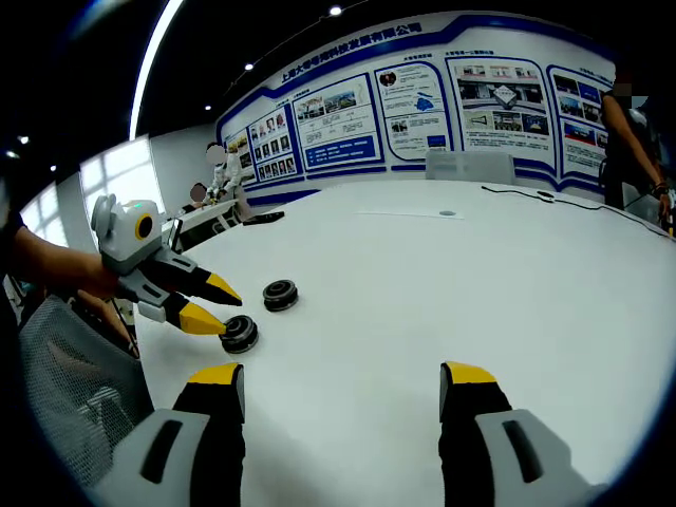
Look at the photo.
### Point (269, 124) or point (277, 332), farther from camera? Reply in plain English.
That would be point (269, 124).

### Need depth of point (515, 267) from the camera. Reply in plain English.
Around 23.4 cm.

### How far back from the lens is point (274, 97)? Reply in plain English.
That's 242.8 cm.

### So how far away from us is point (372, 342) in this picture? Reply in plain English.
Close to 18.6 cm.

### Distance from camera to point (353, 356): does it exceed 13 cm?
Yes.

